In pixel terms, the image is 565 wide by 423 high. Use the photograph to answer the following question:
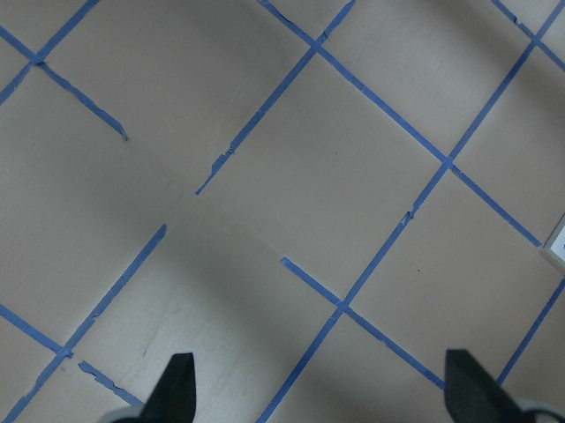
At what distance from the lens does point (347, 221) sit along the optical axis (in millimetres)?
537

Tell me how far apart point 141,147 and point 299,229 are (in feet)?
0.716

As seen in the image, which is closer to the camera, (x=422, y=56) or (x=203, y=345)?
(x=203, y=345)

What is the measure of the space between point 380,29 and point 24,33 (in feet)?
1.455

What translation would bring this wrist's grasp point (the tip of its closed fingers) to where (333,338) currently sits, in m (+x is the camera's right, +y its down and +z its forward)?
(0.050, 0.105, 0.366)

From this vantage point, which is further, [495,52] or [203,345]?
[495,52]

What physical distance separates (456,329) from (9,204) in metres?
0.581

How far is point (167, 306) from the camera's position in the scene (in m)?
0.491

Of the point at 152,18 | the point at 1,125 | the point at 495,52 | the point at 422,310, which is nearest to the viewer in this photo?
the point at 1,125

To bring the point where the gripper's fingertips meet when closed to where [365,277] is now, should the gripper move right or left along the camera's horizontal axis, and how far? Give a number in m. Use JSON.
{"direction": "right", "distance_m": 0.094}

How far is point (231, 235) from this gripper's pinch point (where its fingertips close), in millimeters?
358

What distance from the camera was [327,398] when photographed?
1.714ft

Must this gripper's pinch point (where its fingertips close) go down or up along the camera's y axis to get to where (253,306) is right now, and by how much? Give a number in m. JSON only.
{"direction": "down", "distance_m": 0.059}

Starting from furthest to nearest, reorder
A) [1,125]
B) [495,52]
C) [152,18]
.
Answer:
1. [495,52]
2. [152,18]
3. [1,125]

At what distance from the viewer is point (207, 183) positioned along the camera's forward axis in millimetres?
505

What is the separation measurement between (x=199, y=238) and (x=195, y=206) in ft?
0.129

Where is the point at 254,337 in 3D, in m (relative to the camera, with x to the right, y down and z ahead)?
(-0.038, 0.154, 0.509)

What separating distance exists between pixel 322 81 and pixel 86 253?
1.189 feet

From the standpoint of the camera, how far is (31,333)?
0.463 metres

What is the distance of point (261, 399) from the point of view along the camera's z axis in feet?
1.665

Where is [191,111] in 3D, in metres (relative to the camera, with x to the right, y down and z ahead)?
(-0.116, -0.126, 0.505)

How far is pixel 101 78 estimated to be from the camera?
1.600ft

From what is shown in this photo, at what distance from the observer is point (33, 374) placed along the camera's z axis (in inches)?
18.19

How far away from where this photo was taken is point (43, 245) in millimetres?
469

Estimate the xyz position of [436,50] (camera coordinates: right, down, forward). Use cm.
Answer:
(21.1, -22.7, 56.9)

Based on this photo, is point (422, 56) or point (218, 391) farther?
point (422, 56)

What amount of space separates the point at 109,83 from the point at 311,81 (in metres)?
0.248
